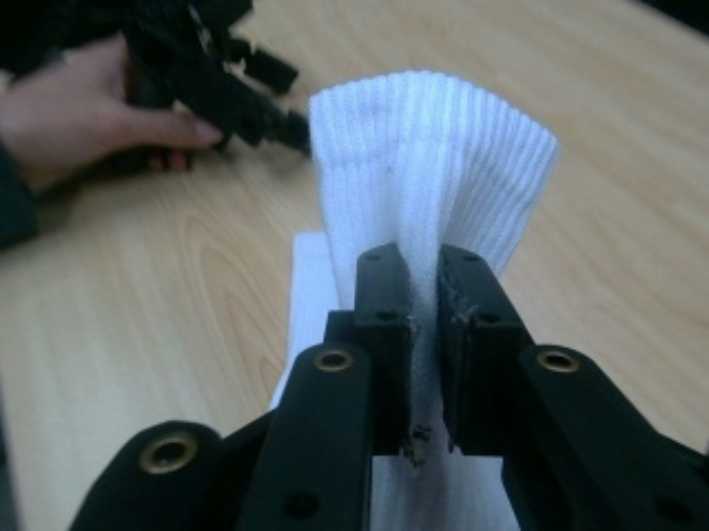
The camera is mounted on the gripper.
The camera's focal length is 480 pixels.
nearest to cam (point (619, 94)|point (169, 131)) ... point (169, 131)
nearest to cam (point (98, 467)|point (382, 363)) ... point (382, 363)
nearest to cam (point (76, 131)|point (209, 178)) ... point (76, 131)
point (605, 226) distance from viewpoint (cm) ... 31
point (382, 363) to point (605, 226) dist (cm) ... 28
